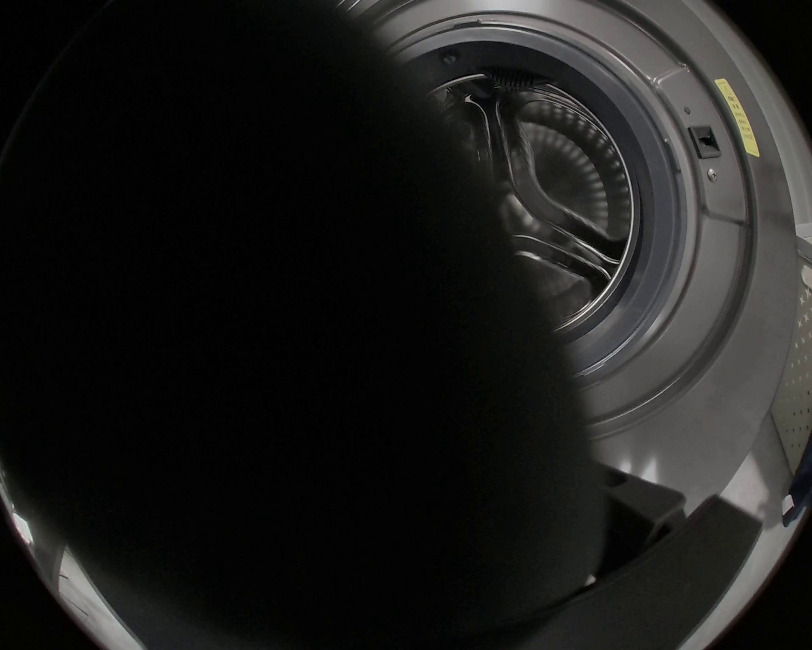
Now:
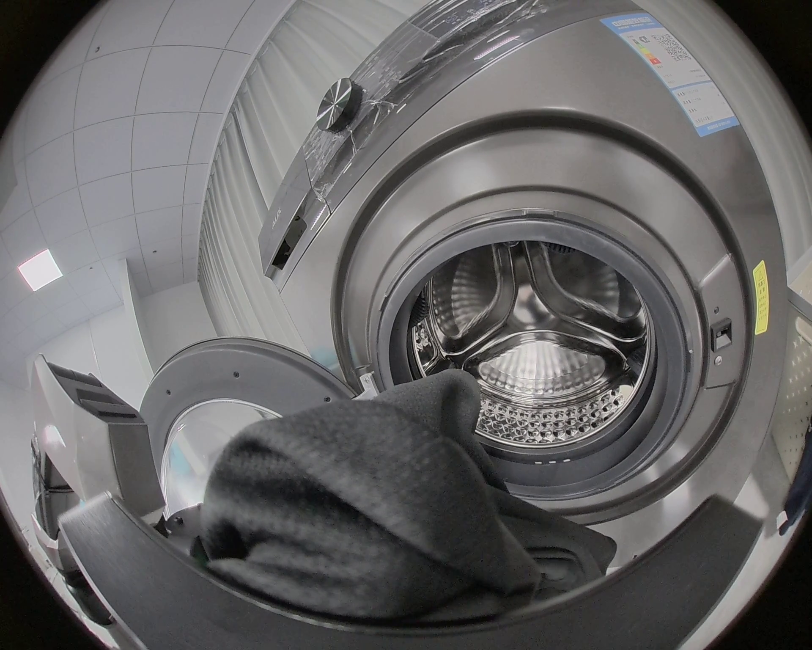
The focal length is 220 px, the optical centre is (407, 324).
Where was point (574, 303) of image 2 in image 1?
[556, 209]
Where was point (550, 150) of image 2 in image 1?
out of view
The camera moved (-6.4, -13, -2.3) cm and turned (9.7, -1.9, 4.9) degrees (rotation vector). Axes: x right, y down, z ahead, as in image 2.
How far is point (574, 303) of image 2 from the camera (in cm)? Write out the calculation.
Same point in image 1: (556, 209)
Lens distortion: too large to triangulate
Estimated depth ≈ 35.7 cm
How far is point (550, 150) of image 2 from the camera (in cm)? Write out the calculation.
Same point in image 1: out of view, so can't triangulate
Estimated depth ≈ 10.8 cm
